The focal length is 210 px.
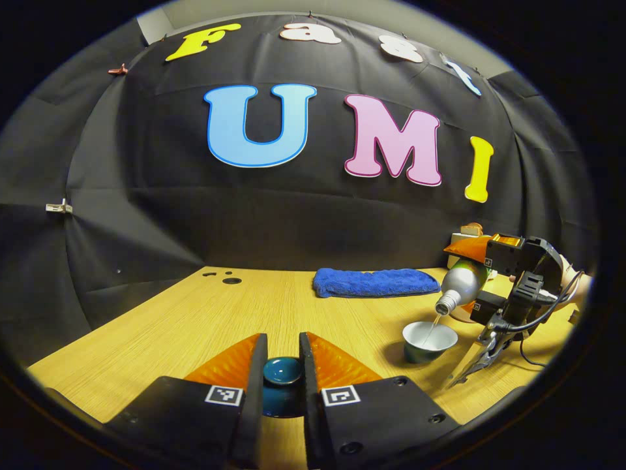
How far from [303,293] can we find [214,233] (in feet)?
1.183

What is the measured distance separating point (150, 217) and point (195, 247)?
0.198 m

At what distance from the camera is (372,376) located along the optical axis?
0.071 meters

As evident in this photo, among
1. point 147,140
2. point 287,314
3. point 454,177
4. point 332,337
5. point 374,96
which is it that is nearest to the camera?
point 332,337

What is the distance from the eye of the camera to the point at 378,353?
25.7 cm

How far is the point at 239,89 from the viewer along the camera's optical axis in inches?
18.59

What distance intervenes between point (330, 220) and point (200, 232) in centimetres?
42.7

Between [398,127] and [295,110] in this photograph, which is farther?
[398,127]

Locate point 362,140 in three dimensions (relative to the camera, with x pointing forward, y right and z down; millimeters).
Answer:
(587, 161, -331)

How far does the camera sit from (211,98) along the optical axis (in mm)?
462

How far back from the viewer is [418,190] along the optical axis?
0.666m

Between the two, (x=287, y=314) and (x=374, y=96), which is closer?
(x=287, y=314)

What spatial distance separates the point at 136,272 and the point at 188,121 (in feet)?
1.880

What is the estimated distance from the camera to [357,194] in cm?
65.0

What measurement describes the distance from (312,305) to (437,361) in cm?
31.5

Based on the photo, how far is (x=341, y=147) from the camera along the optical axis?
1.943ft

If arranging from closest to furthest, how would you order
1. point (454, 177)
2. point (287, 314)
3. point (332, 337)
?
point (332, 337) < point (287, 314) < point (454, 177)

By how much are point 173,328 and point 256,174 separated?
504mm

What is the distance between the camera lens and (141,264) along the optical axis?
1.683ft

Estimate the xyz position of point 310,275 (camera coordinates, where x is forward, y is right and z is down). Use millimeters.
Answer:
(707, -8, 154)

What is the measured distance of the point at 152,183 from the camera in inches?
19.87

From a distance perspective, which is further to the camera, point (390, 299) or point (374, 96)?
point (374, 96)

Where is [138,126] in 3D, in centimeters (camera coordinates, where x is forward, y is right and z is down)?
(41.9, -55.3, -41.8)
